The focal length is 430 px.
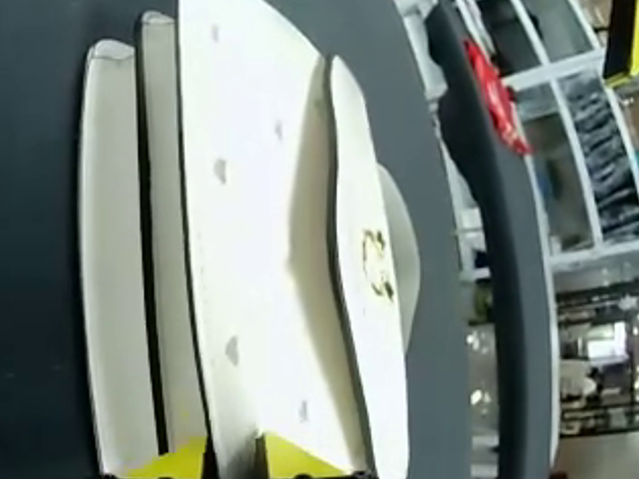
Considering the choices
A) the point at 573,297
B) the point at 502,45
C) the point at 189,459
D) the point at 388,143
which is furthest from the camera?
the point at 502,45

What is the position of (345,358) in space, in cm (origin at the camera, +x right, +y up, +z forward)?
(1.0, -4.0, 14.3)

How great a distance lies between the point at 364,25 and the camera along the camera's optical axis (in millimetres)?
406

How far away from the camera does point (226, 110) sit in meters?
0.117

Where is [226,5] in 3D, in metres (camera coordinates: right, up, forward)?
(-0.027, 0.079, 0.127)

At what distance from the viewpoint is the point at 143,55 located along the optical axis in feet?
0.496

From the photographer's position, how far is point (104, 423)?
0.373 feet

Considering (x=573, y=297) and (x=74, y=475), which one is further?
(x=573, y=297)

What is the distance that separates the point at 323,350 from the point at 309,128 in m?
0.079

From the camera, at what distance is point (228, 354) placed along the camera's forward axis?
0.100m

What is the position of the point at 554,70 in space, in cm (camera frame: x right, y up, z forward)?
(160.3, 111.8, 238.1)

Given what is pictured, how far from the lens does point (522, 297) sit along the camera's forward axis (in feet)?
2.953

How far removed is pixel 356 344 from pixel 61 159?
11.9 cm

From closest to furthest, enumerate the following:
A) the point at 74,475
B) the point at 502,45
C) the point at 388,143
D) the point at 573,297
1. the point at 74,475
2. the point at 388,143
3. the point at 573,297
4. the point at 502,45

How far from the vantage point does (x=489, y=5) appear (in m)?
3.207

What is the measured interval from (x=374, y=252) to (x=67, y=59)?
142 millimetres

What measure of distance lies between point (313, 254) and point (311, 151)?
3.8 cm

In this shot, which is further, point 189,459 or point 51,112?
point 51,112

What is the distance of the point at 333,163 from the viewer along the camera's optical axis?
0.521 ft

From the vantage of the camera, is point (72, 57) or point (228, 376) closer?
point (228, 376)

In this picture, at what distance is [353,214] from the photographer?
15.8cm

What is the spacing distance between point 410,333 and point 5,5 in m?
0.329
